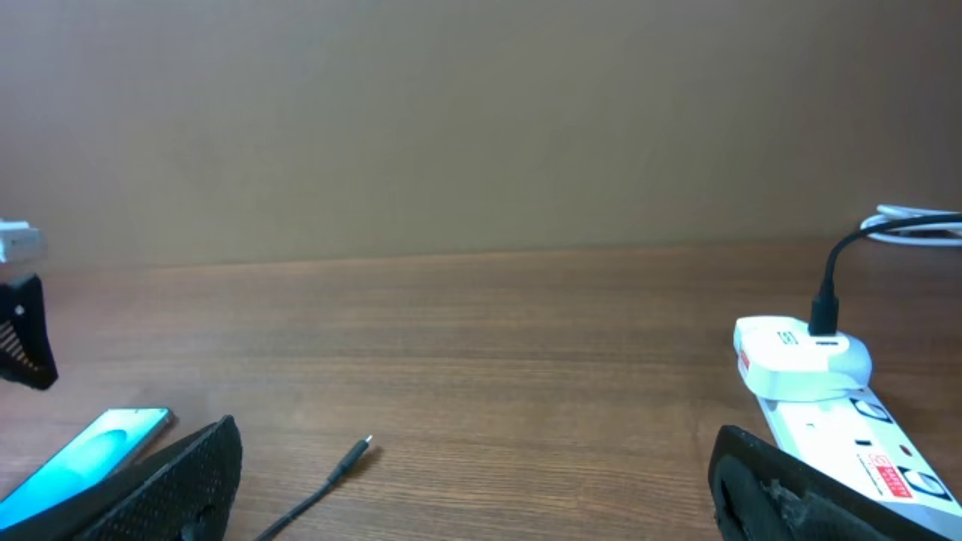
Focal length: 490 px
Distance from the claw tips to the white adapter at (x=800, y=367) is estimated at 282mm.
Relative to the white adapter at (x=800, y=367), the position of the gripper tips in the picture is lower.
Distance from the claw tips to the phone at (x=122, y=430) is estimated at 425mm.
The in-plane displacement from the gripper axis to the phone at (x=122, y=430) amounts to 289mm to the left and 212mm down.
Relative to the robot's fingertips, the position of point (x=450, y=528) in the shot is lower.
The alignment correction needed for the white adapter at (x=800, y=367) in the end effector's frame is 196mm to the right and 106mm down.
